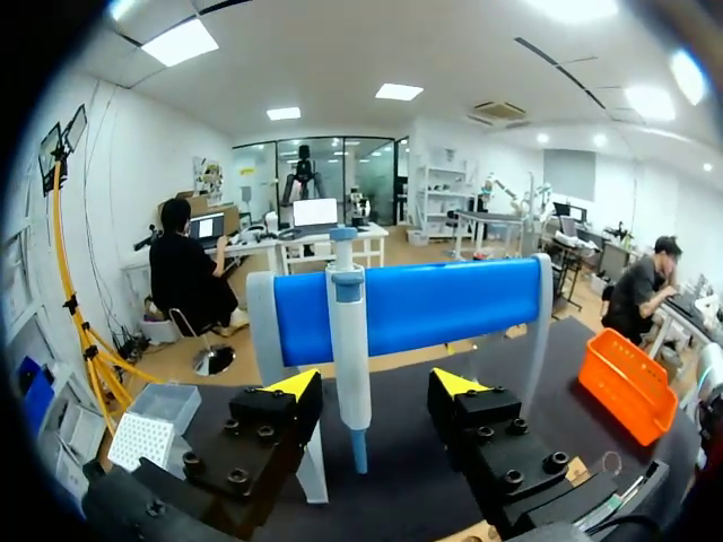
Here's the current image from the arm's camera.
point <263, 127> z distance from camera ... 13 ft
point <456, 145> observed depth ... 14 ft
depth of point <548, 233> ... 8 ft
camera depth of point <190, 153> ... 8 ft
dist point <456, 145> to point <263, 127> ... 14 ft
